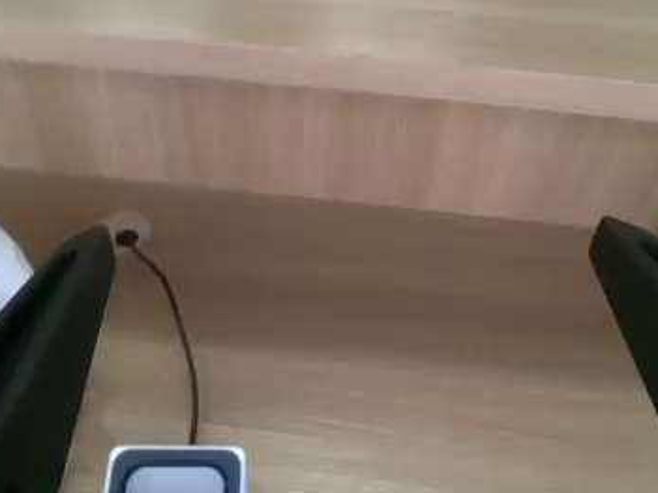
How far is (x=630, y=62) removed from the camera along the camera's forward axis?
42.8cm

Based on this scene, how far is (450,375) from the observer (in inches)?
21.63

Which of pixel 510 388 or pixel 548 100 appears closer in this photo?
pixel 548 100

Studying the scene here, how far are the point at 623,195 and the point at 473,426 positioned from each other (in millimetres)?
317

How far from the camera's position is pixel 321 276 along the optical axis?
62.4 cm

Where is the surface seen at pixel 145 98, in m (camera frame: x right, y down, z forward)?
(-0.191, -0.153, 0.633)

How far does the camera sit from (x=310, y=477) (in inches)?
18.70

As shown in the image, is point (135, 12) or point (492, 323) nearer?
point (135, 12)

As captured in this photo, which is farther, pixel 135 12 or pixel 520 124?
pixel 520 124

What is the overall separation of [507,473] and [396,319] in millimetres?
171

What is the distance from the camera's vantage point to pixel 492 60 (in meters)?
0.423

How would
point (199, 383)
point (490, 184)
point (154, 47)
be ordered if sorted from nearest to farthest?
1. point (154, 47)
2. point (199, 383)
3. point (490, 184)

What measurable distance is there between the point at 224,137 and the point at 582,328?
41.1 cm

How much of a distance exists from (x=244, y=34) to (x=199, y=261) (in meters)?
0.270

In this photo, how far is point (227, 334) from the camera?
0.566m

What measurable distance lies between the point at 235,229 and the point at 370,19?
0.288 m

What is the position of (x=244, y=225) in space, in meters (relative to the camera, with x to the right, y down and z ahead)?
(-0.092, -0.022, 0.668)

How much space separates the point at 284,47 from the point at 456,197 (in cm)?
33.3

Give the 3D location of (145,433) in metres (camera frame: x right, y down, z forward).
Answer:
(-0.151, 0.154, 0.490)

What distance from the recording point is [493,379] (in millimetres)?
551

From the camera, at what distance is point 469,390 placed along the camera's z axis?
1.771 feet

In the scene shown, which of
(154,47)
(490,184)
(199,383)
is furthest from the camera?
(490,184)

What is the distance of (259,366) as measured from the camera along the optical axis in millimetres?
544
